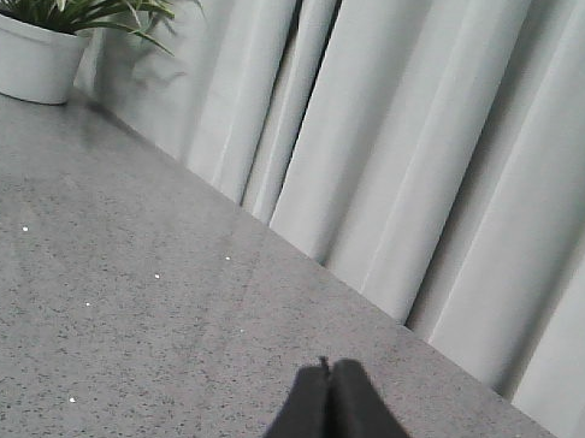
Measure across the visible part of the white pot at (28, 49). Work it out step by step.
Real span ≈ 12.9 cm
Opposite edges: (9, 96), (32, 26)
Span in pixels = √((32 - 9)² + (96 - 26)²) = 74 px
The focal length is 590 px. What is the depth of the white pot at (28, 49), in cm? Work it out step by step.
Distance from the camera = focal length · real span / span in pixels = 590 · 12.9 / 74 = 102.9 cm
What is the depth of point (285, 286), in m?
0.714
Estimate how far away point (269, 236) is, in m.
0.845
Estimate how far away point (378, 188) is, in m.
0.788
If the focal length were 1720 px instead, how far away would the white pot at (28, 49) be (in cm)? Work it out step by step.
Distance from the camera = focal length · real span / span in pixels = 1720 · 12.9 / 74 = 299.8 cm
